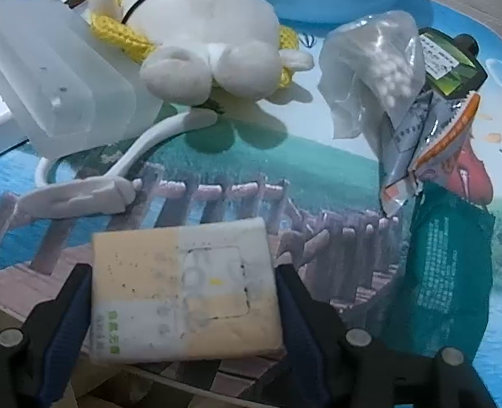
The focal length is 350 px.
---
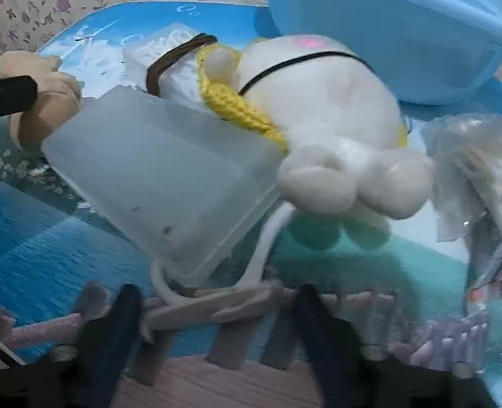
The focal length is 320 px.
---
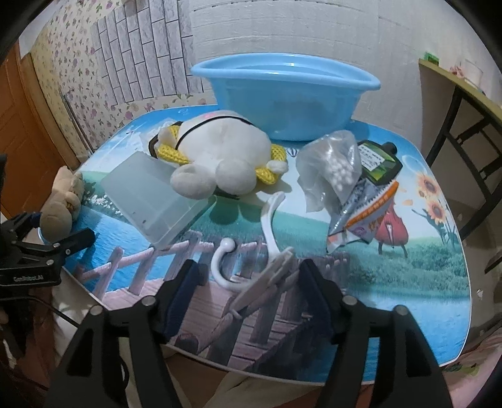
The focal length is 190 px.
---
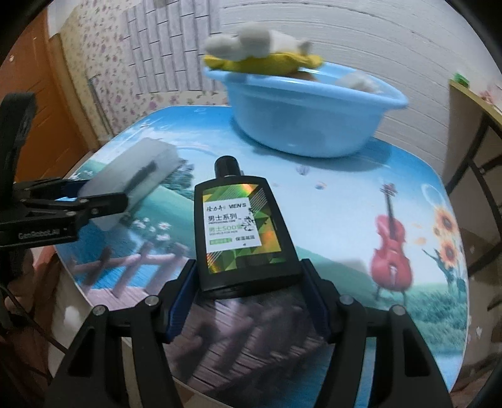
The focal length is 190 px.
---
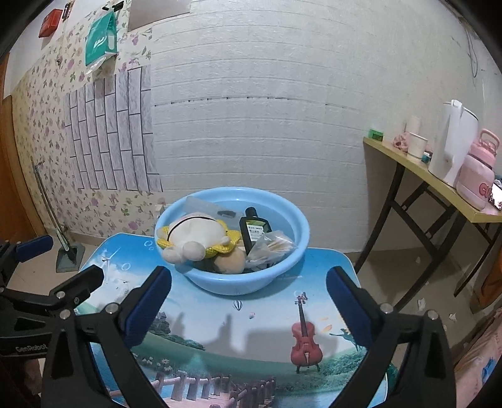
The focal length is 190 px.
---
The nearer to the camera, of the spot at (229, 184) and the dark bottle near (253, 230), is the dark bottle near (253, 230).
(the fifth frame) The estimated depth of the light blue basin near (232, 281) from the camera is 206 mm.
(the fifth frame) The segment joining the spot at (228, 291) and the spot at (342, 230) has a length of 833 mm.
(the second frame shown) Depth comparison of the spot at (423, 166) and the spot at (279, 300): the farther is the spot at (279, 300).
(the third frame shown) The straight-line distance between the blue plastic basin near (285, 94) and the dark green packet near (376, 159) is 113 mm.
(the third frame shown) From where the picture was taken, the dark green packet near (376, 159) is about 162 mm away.
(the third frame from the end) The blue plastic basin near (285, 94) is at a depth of 149 mm.
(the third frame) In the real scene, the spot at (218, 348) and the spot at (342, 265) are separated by 99 mm, point to point.
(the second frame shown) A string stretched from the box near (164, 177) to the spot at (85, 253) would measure 58 mm.
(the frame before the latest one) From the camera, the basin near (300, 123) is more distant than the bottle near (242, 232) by 42 mm.
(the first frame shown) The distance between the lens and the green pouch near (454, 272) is 130 mm.
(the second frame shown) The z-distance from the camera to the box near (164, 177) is 119 mm.
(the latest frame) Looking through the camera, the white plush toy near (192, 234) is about 224 mm away.
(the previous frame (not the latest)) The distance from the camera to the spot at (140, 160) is 166 mm.
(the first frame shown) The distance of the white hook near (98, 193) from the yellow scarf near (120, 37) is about 68 mm.
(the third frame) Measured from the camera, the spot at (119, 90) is 720 mm away.
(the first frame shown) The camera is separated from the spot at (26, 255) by 125 mm.
